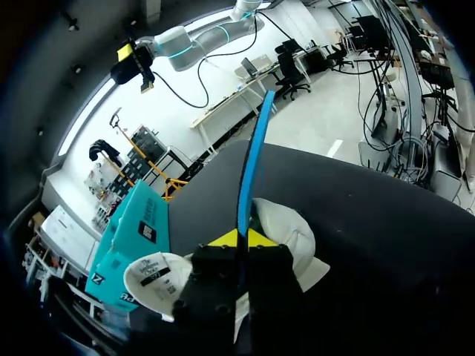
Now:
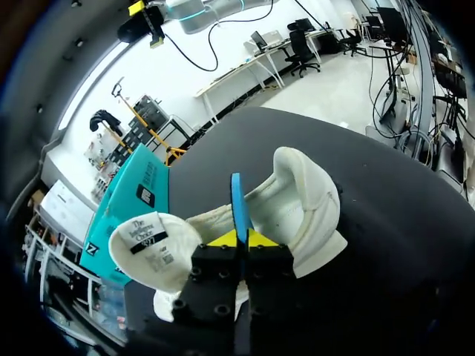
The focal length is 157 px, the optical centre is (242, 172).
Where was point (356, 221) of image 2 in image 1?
[339, 247]
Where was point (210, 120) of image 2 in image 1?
[207, 150]
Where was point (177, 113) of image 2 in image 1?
[175, 143]
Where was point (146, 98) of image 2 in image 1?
[143, 129]
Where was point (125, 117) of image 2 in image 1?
[123, 148]
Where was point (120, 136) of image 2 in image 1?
[119, 167]
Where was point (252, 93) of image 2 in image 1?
[247, 120]
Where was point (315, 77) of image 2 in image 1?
[306, 98]
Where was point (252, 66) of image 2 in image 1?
[244, 93]
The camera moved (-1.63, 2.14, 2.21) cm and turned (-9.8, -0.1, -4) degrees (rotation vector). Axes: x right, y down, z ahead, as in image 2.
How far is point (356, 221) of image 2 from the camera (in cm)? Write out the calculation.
Same point in image 1: (339, 247)
Lens distortion: too large to triangulate
Depth by eye ≈ 14.0 cm
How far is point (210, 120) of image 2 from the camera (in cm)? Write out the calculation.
Same point in image 1: (207, 150)
Lens distortion: small
Without the rotation = (207, 150) rotated by (9.8, 0.1, 4) degrees = (208, 119)
Shift in x = 208 − 210 = -2 px, too small to triangulate
Depth by eye ≈ 296.9 cm
